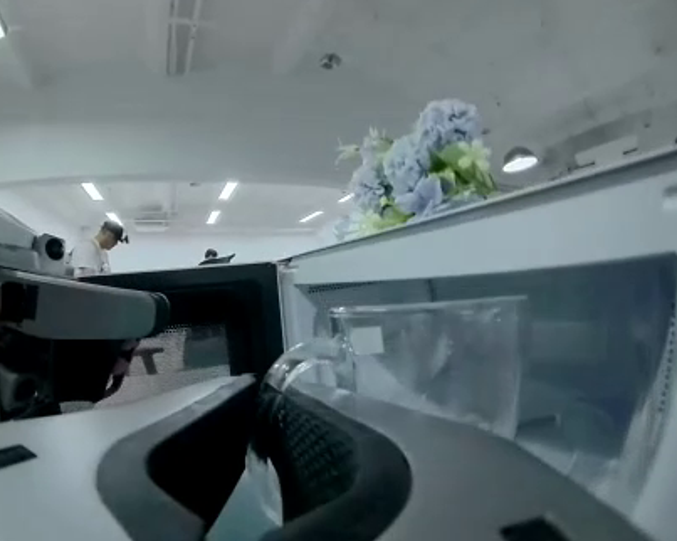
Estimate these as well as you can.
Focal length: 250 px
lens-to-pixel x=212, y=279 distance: 0.24 m.
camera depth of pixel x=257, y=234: 6.80 m.
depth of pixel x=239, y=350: 0.27 m.
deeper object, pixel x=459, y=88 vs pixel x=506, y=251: Pixel x=459, y=88.
